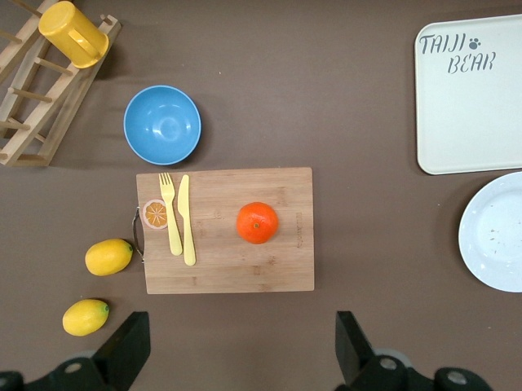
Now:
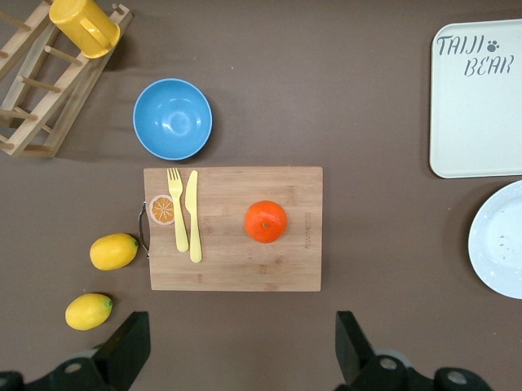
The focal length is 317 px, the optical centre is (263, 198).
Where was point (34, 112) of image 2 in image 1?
[27, 122]
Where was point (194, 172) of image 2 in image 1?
[185, 176]
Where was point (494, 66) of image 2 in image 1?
[477, 63]
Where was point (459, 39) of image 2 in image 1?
[441, 38]
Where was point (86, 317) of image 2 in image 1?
[83, 323]
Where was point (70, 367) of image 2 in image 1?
on the gripper
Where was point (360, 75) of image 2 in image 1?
[345, 76]
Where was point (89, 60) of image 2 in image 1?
[79, 70]
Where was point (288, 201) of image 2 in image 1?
[278, 202]
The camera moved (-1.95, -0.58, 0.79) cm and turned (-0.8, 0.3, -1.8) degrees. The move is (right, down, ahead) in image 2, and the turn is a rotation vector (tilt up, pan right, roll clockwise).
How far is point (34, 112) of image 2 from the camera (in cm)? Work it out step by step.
Same point in image 1: (27, 122)
Lens distortion: small
Without the rotation = (27, 122) rotated by (0.8, -0.3, 1.8) degrees = (26, 110)
Parallax in x = 26 - 34 = -8 px, too small to triangulate
Depth ≈ 50.6 cm
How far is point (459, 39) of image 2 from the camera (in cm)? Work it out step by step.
Same point in image 1: (441, 38)
Lens distortion: small
Without the rotation = (441, 38) rotated by (0.8, -0.3, 1.8) degrees = (445, 39)
Parallax in x = 445 - 459 = -14 px
Pixels from centre = 445 - 263 = 182 px
Depth = (focal length · move right - pixels from centre · move ahead) / parallax = (317 · (-1.95) - 182 · 0.79) / (-14) = (-618.15 - 143.78) / (-14) = -761.93 / (-14) = 54.4 cm
